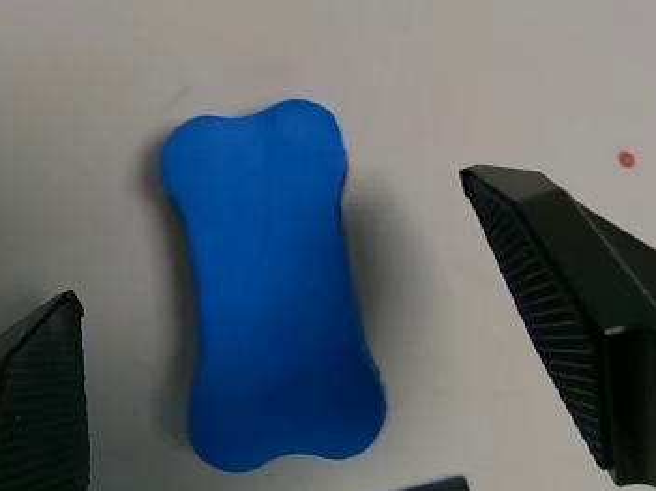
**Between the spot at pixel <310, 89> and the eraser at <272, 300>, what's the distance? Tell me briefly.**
It's about 4.8 cm.

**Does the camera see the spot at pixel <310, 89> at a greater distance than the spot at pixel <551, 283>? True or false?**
true

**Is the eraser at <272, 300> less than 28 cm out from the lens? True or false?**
true

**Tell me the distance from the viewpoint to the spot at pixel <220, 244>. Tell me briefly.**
About 14.4 cm from the camera.

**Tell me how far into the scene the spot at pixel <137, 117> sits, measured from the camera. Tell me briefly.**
15.4 cm from the camera.

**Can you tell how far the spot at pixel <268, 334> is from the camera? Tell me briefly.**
Estimated at 14.4 cm.

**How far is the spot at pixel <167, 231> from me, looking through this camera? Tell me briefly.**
The camera is 15.5 cm from the spot at pixel <167, 231>.

